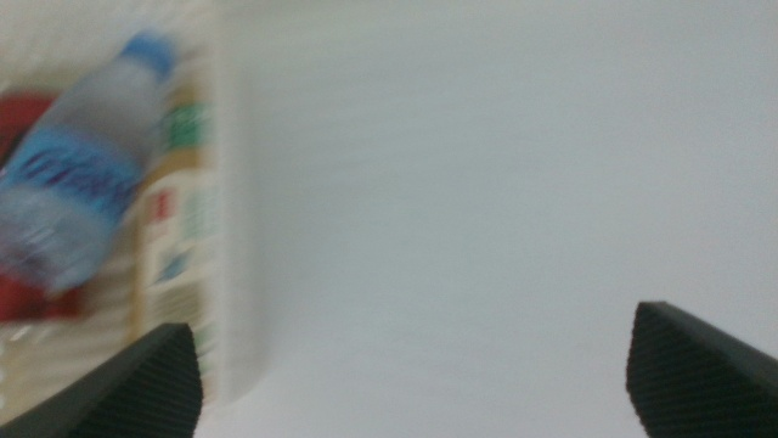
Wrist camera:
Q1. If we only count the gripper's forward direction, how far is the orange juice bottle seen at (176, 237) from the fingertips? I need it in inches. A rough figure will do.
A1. 9

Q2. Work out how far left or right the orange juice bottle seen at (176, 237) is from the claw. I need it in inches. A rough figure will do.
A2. 5 to the left

